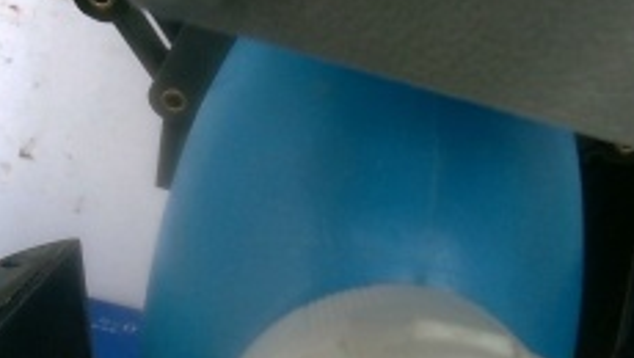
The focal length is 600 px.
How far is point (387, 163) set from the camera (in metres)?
0.083

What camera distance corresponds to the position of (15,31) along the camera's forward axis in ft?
1.069

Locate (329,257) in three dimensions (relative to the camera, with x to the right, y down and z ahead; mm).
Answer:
(2, 11, 80)

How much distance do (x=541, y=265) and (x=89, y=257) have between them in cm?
31.3

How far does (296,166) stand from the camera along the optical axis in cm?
8.4

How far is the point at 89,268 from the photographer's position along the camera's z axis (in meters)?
0.352

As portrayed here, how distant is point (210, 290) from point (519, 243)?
46 mm

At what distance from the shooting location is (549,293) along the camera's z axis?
0.301ft

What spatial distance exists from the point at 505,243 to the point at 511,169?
0.011m

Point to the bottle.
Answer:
[354,185]

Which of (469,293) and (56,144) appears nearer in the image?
(469,293)

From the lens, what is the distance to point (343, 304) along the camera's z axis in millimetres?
75

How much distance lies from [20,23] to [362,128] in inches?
11.97

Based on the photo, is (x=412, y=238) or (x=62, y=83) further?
(x=62, y=83)

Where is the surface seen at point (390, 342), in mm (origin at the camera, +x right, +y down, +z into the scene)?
(8, 19, 67)

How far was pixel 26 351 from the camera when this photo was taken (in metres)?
0.091

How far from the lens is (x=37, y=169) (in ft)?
1.113
